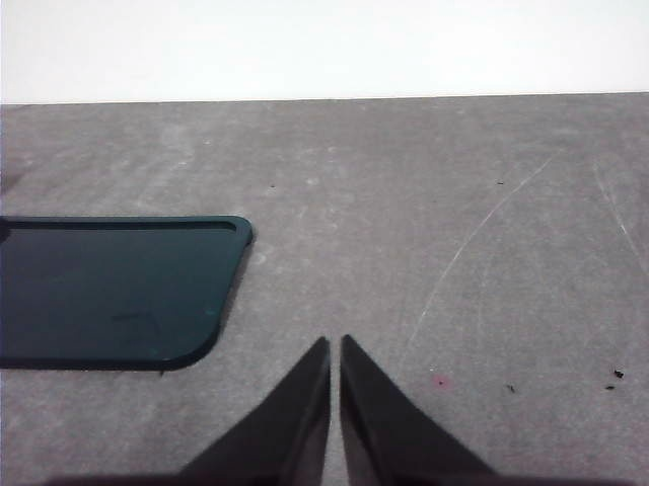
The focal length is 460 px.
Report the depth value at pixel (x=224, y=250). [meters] 0.360 m
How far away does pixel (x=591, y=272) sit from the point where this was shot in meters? 0.329 m
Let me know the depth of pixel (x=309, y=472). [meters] 0.088 m
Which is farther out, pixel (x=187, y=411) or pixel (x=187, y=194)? pixel (x=187, y=194)
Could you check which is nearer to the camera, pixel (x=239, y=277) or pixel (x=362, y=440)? pixel (x=362, y=440)
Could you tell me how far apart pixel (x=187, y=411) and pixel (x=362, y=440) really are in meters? 0.185 m
